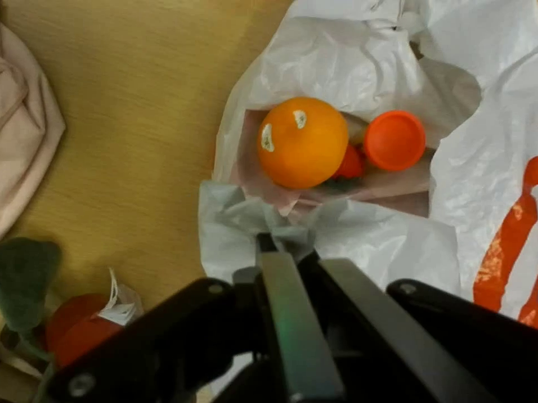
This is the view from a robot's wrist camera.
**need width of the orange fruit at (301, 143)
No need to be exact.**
7 cm

